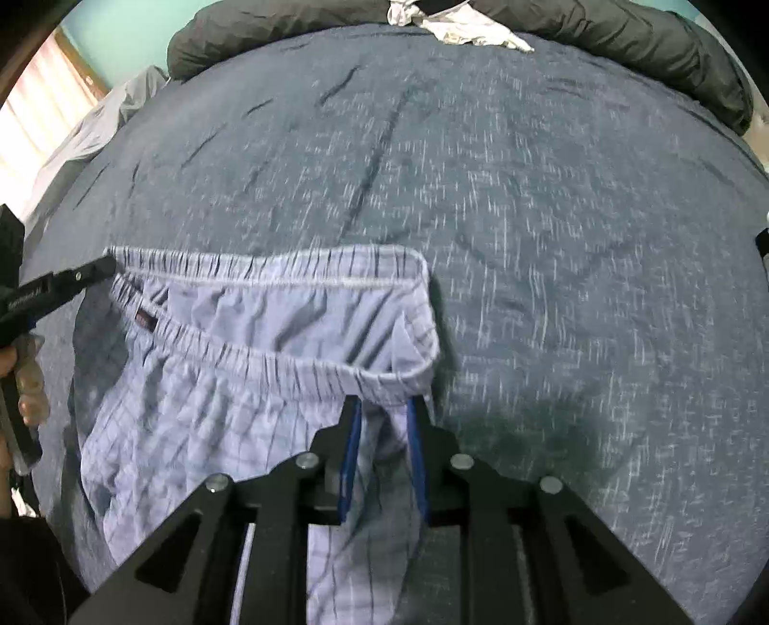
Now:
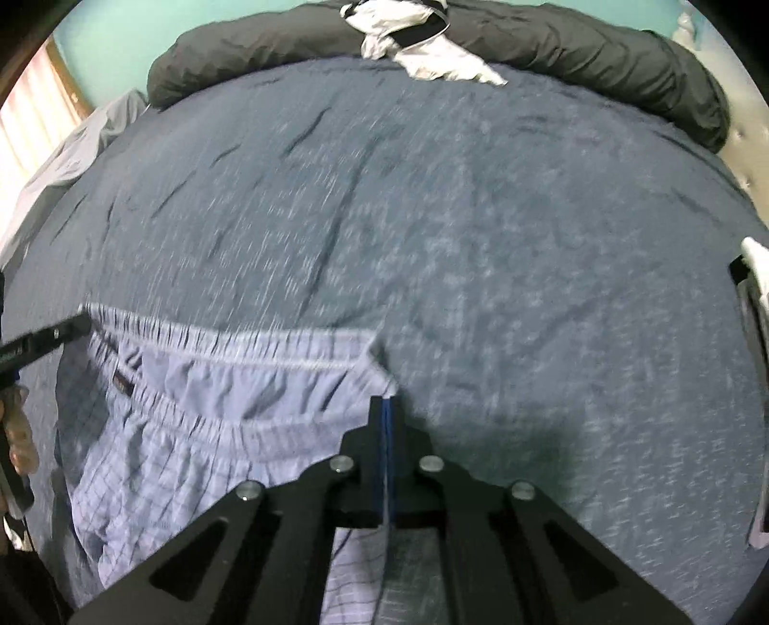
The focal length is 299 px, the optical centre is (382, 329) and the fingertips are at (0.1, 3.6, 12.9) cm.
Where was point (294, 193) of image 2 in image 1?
[331, 134]
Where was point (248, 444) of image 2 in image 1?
[282, 379]
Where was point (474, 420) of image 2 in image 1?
[525, 342]
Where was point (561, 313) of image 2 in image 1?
[602, 247]
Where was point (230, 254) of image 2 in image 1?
[266, 188]
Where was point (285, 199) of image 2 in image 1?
[322, 140]
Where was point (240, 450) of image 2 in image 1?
[272, 384]
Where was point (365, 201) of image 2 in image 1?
[403, 140]
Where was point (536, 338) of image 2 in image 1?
[579, 268]
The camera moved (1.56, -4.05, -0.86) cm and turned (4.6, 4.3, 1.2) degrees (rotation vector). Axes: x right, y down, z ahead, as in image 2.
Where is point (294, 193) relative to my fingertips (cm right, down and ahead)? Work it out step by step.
In image 1: (331, 134)
Lens distortion: too large to triangulate
Depth: about 29.1 cm
Right of the camera: about -9.6 cm
Down from the camera: about -14.9 cm
From the fingertips = (right, down, depth) - fingertips = (-9.6, -14.9, 29.1) - (0.1, 3.6, 12.9) = (-9.7, -18.5, 16.2) cm
Between the fingers? no
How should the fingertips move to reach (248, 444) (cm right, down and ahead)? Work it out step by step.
In image 1: (282, 379)
Lens distortion: too large to triangulate
Depth: about 15.3 cm
Right of the camera: about -7.8 cm
Down from the camera: about 6.7 cm
From the fingertips = (right, down, depth) - fingertips = (-7.8, 6.7, 15.3) - (0.1, 3.6, 12.9) = (-7.9, 3.1, 2.4) cm
Between the fingers? no
